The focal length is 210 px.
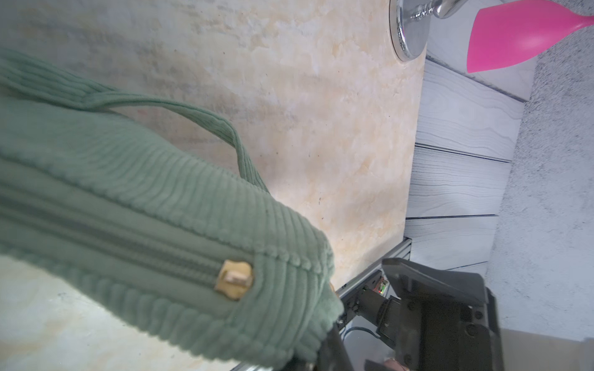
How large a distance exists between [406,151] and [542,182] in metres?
0.329

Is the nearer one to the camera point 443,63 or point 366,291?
point 366,291

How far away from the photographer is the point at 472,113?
21.34 inches

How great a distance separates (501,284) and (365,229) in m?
0.499

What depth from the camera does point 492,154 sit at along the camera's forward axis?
0.548 m

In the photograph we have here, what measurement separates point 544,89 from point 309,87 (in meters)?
0.578

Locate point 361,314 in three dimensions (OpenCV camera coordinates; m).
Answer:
(0.145, 0.271, 0.455)

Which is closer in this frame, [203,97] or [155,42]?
[155,42]

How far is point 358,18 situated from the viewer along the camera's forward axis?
35.7cm

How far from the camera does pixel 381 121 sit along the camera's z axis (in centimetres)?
45.3

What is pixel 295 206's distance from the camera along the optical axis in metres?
0.330

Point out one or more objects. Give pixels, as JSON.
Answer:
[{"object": "bag", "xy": [143, 209]}, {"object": "glass", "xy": [518, 34]}]

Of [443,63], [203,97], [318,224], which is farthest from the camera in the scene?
[443,63]

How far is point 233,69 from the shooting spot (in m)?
0.238

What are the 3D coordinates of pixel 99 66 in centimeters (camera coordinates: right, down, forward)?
(-15.1, -8.4, 17.1)

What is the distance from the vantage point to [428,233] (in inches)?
25.18

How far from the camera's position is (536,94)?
48.6 centimetres

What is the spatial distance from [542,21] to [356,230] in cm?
40.3
